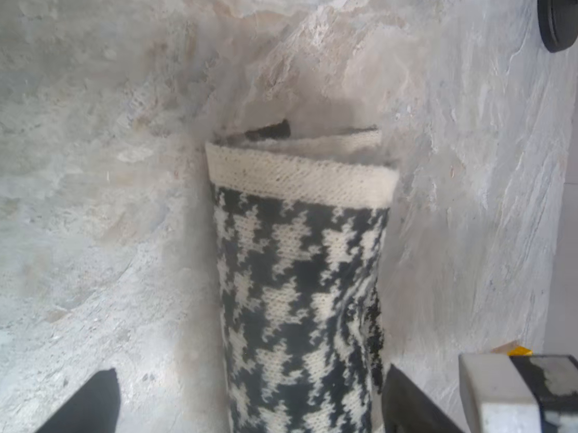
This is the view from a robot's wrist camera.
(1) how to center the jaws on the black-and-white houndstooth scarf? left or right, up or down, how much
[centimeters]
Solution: 2.0 centimeters right / 1.4 centimeters up
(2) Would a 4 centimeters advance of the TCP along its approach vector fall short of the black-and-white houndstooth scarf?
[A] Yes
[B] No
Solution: A
